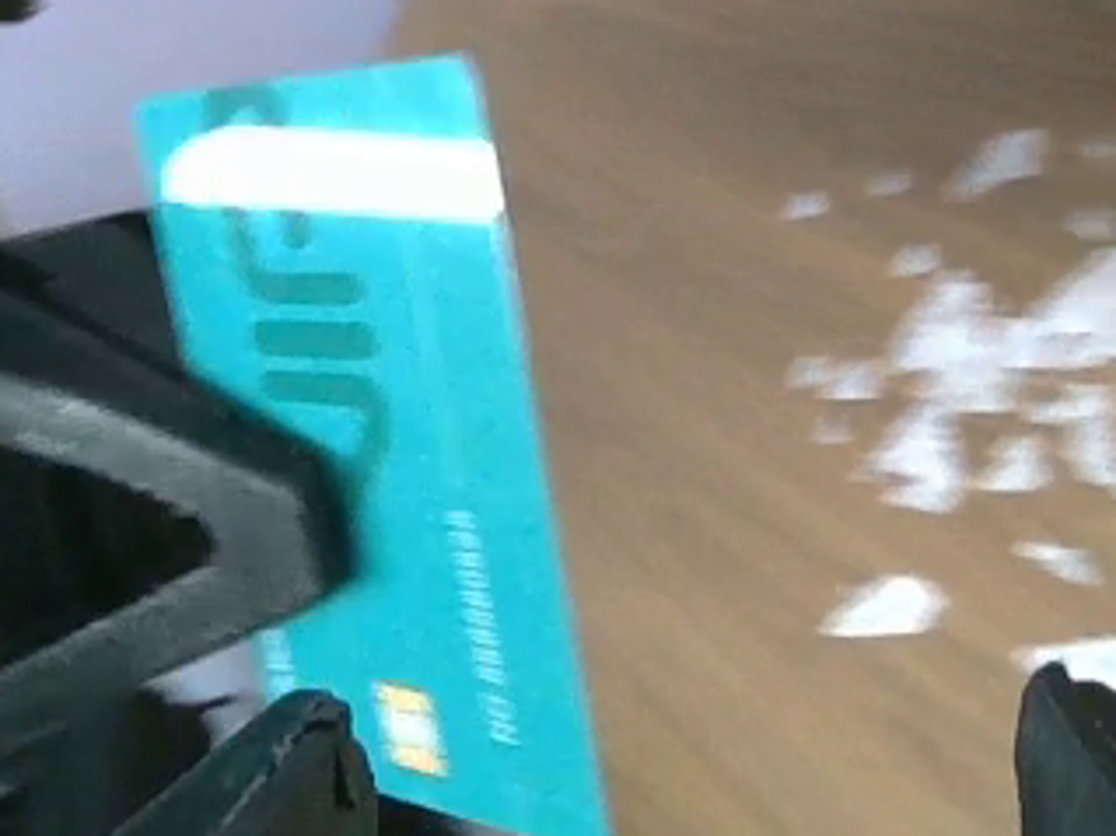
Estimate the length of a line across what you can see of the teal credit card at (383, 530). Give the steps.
Physical span ≈ 8.4 cm
Endpoints: (307, 78), (430, 806)
Span in pixels = √((430 - 307)² + (806 - 78)²) = 738 px
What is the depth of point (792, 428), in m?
0.399
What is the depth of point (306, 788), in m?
0.083
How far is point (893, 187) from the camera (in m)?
0.389
